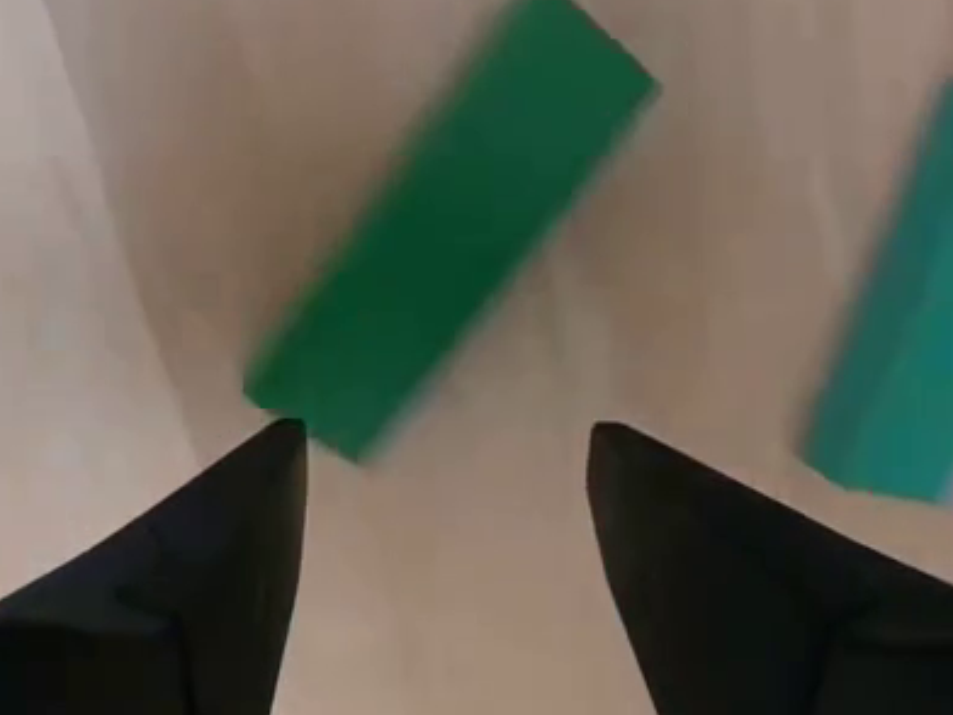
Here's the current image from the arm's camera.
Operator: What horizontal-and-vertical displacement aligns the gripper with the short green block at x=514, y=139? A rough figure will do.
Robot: 1 cm right, 4 cm up
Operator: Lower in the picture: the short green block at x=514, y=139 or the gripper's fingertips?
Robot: the gripper's fingertips
